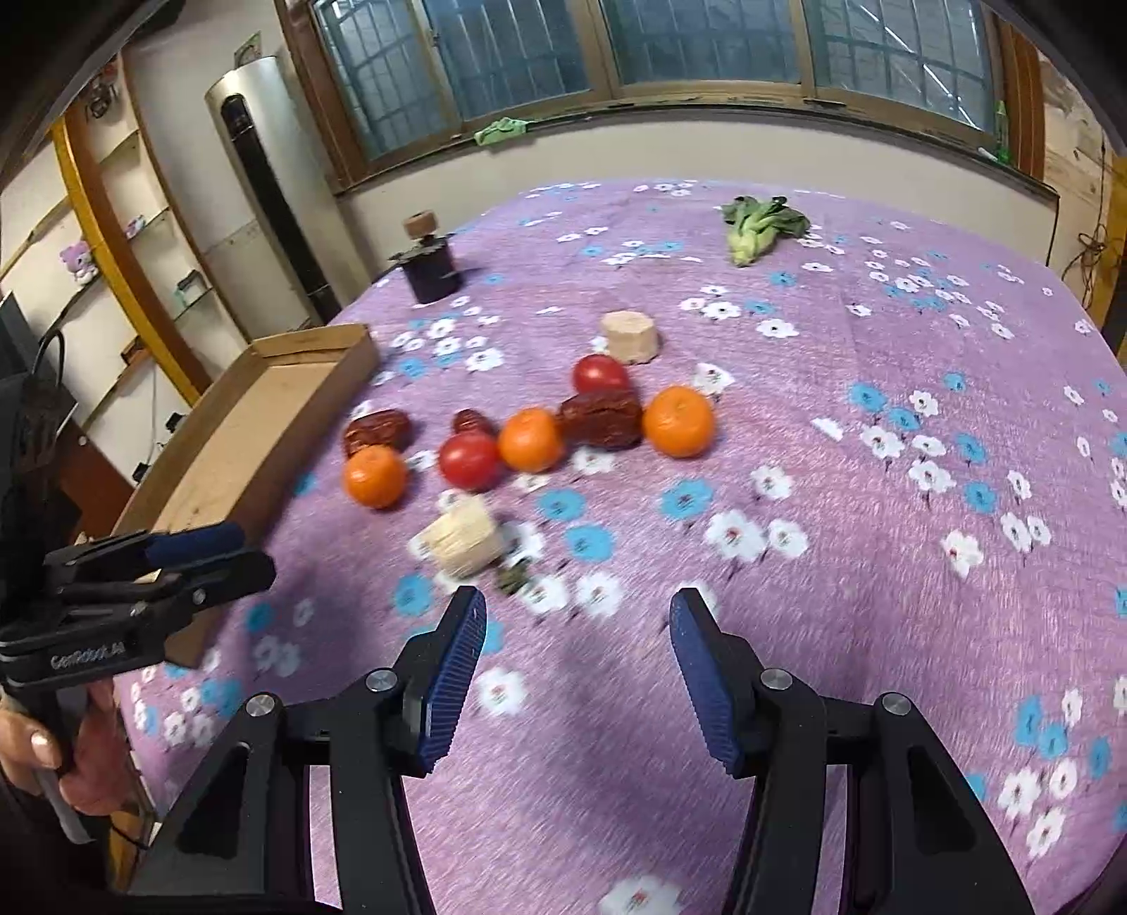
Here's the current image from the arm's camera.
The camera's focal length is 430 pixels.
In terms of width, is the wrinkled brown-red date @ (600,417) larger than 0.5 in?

yes

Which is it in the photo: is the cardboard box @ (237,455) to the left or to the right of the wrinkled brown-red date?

left

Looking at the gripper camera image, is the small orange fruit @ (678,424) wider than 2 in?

no

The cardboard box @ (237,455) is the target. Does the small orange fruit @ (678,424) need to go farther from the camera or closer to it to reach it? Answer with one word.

farther

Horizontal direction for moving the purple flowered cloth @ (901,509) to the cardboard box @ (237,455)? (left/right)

left

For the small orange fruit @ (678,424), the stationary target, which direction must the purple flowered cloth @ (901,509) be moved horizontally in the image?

left

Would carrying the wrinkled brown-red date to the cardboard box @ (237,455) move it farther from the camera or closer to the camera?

farther

